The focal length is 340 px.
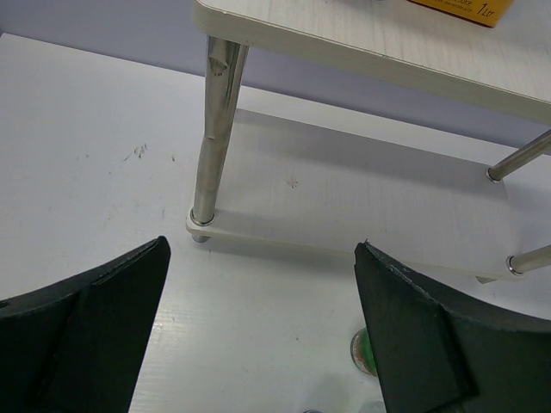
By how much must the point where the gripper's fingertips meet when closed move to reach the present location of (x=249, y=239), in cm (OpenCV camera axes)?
(-2.5, 2.0, 26.8)

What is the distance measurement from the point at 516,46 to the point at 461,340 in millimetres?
224

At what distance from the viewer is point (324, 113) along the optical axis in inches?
24.46

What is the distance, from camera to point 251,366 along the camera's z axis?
1.362ft

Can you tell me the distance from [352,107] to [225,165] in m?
0.314

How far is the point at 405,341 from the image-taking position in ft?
0.302

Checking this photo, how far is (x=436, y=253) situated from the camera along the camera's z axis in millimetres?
471

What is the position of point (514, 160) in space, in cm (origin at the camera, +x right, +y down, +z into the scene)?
(37.4, -7.5, 51.9)

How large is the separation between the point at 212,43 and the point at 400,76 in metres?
0.106

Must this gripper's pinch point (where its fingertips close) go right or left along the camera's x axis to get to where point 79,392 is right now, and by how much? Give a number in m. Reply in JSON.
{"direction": "left", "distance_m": 0.043}

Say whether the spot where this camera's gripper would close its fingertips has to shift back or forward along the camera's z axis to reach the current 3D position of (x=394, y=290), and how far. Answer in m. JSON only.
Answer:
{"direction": "back", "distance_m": 0.049}

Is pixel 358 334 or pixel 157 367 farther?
pixel 358 334

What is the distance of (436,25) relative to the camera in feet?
0.644

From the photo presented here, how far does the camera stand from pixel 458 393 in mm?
68

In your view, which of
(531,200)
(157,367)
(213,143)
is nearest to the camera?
(213,143)

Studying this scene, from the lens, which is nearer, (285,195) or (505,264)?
(285,195)

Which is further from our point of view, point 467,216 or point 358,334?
point 467,216

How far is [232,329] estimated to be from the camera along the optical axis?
0.429 meters

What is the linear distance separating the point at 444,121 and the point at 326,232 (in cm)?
39.8

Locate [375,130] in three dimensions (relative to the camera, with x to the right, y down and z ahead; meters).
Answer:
(0.192, -0.148, 0.634)

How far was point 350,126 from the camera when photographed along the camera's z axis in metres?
0.624

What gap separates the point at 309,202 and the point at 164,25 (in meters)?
0.346

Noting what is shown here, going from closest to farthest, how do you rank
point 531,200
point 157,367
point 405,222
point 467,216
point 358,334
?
point 157,367
point 358,334
point 405,222
point 467,216
point 531,200

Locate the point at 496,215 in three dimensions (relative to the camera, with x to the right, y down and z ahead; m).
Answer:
(0.352, 0.011, 0.528)

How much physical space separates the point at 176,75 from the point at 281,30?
18.44 inches

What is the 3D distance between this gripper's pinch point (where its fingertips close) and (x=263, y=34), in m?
0.106

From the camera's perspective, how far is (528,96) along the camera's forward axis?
0.190m
